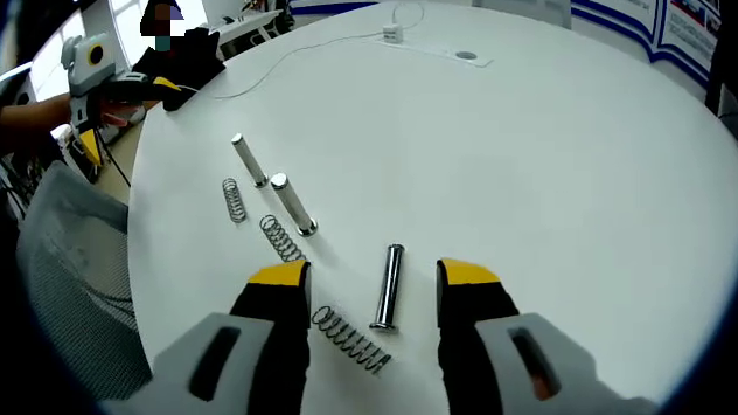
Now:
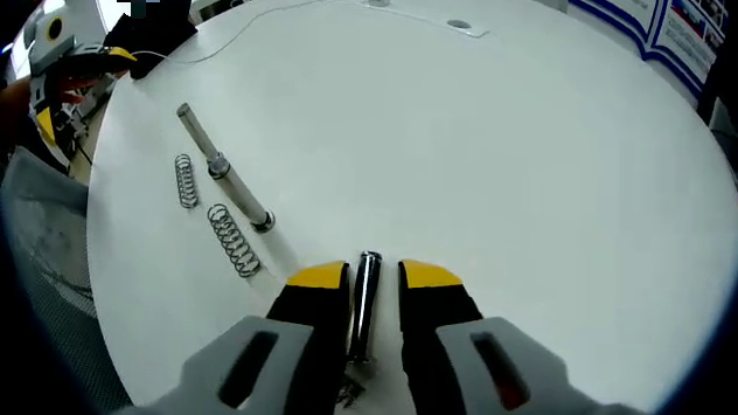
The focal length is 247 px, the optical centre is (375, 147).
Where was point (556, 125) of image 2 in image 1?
[552, 139]
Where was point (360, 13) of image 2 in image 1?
[377, 51]
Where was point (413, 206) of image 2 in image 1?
[429, 211]
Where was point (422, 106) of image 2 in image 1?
[434, 133]
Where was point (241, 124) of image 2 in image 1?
[282, 153]
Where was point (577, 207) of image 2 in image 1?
[570, 206]
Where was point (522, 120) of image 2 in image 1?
[521, 138]
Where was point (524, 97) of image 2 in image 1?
[524, 118]
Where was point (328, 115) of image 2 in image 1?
[357, 144]
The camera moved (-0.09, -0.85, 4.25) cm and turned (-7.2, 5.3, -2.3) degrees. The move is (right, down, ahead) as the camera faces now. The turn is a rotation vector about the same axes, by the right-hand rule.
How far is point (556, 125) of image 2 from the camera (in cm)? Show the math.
Match in image 1: (552, 139)
Lens distortion: too large to triangulate
Depth by eye: about 18.8 cm
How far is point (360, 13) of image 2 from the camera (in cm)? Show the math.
Match in image 1: (377, 51)
Lens distortion: too large to triangulate
Depth by eye: about 39.9 cm
